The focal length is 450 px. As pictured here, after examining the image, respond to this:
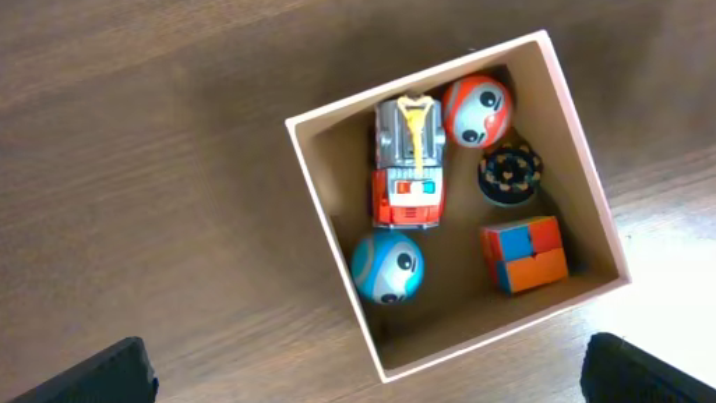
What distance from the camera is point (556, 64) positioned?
0.307 metres

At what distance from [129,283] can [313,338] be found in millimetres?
166

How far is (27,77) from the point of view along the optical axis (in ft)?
1.281

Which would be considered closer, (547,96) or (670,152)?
(547,96)

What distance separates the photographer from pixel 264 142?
1.310 ft

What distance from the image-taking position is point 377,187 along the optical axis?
35.7cm

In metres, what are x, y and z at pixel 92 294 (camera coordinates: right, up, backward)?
(-0.228, -0.081, -0.395)

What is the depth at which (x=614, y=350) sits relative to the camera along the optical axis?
83 millimetres

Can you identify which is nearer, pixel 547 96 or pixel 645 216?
pixel 547 96

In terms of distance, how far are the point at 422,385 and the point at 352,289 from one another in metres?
0.162

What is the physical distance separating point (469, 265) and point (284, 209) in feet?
0.566

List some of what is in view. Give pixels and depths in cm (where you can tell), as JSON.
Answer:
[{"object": "toy truck", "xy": [409, 162], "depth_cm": 33.2}, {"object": "orange-blue cube", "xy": [525, 254], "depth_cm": 35.7}, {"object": "container", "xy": [332, 244]}, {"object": "blue ball", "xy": [385, 268], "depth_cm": 34.2}, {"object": "red ball", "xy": [479, 109], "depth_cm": 34.5}]

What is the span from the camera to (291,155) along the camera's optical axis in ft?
1.313

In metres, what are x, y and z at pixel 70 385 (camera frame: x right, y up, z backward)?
(-0.046, -0.029, -0.073)

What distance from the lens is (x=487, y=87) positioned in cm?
34.7

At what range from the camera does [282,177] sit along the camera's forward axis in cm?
40.0

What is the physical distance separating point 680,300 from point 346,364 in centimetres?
31.9
